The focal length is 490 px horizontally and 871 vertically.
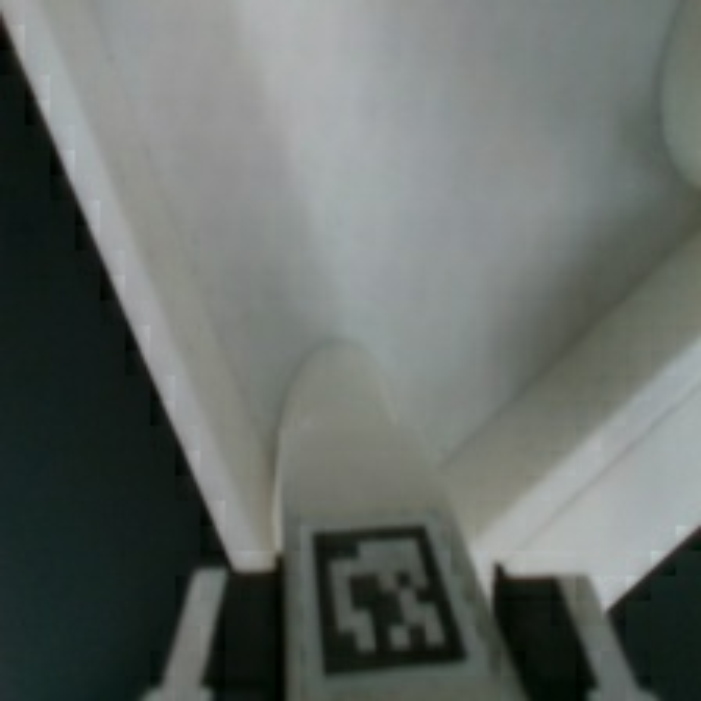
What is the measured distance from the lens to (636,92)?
0.13m

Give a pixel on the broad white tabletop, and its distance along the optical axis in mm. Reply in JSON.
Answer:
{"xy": [345, 220], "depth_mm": 131}

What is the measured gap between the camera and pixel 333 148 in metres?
0.13

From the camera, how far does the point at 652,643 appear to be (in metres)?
0.16

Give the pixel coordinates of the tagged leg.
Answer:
[383,602]

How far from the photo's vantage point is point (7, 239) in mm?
126

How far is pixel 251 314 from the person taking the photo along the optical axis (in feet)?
0.44

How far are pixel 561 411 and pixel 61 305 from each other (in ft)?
0.43

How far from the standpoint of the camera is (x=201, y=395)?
110 millimetres

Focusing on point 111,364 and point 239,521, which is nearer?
point 239,521

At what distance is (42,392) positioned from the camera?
0.437ft

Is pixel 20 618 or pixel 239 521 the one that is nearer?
pixel 239 521

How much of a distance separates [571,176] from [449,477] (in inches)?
2.22

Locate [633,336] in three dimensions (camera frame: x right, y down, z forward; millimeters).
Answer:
(72, -1, 128)

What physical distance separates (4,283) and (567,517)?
14.6 centimetres

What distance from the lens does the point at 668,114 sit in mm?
129

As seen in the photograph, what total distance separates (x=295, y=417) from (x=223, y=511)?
20 millimetres

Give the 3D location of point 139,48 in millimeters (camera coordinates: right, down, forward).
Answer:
(-52, -40, 120)
